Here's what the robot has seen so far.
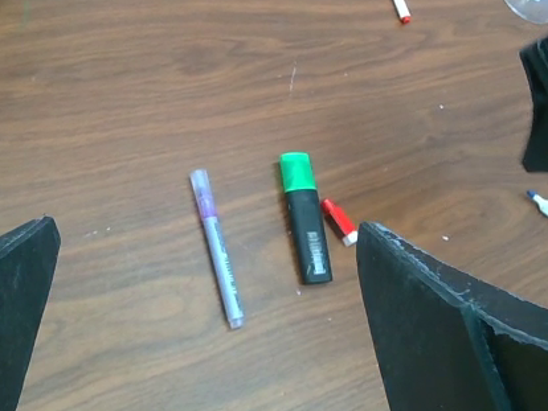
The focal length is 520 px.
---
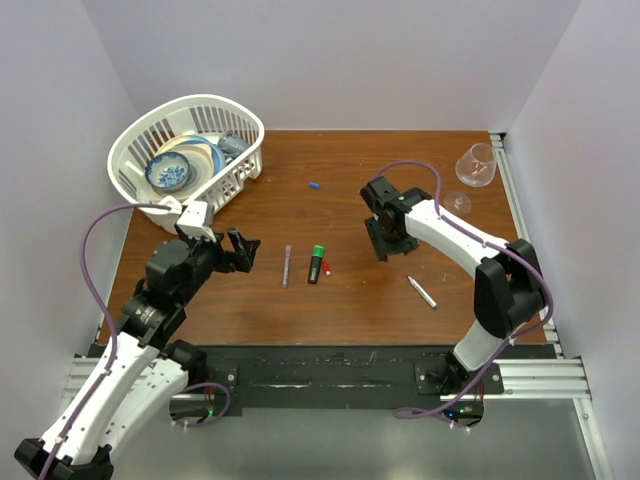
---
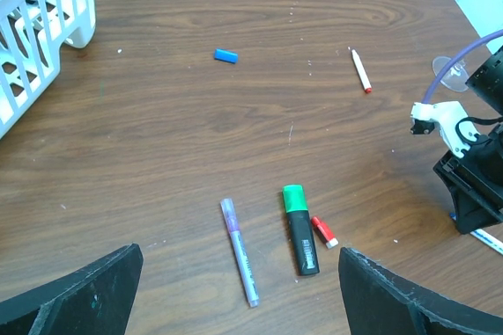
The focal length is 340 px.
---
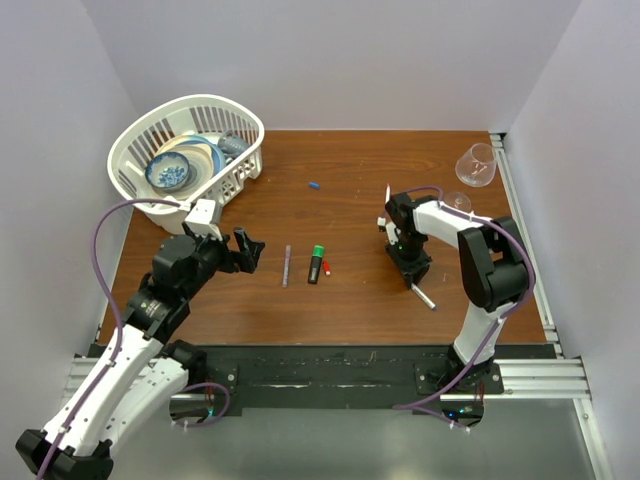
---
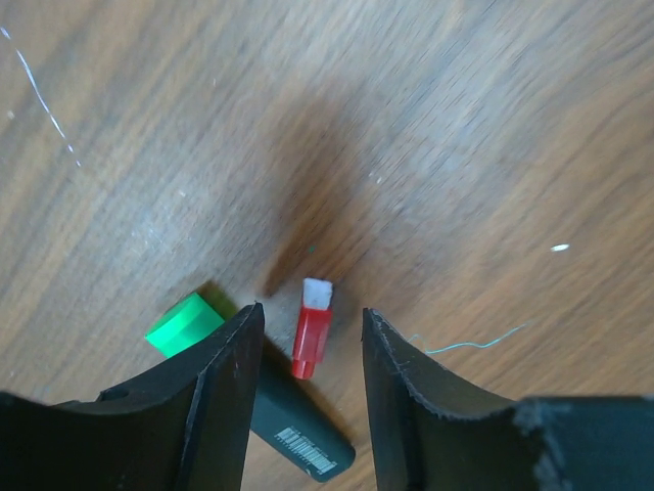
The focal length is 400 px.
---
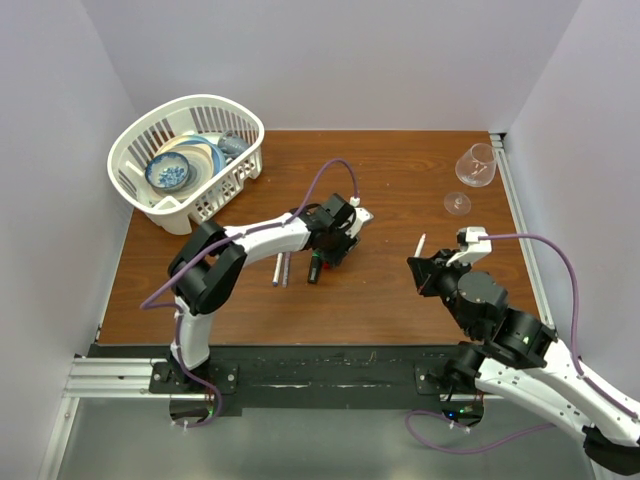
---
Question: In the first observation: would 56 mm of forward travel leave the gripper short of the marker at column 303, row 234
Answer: yes

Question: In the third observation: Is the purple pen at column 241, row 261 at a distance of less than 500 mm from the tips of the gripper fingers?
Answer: yes

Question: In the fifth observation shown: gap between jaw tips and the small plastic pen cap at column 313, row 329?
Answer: around 10 mm

